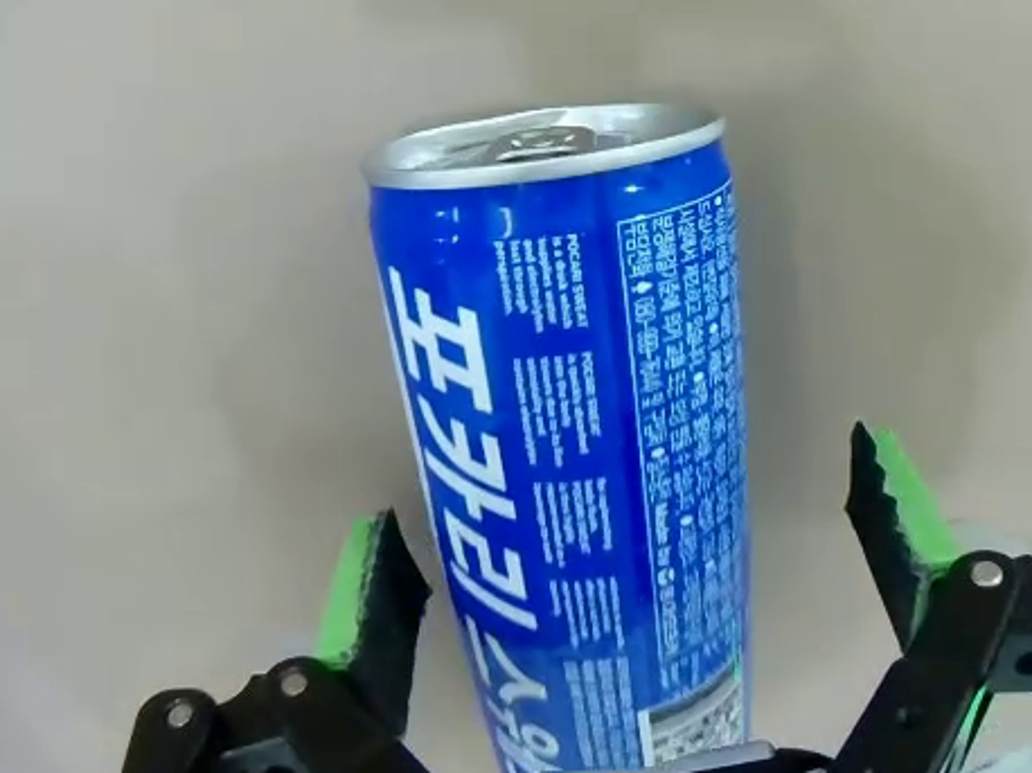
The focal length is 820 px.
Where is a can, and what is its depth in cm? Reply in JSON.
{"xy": [568, 447], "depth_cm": 10.0}
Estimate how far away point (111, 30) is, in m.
0.124
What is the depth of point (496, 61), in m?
0.135
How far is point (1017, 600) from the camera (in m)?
0.087
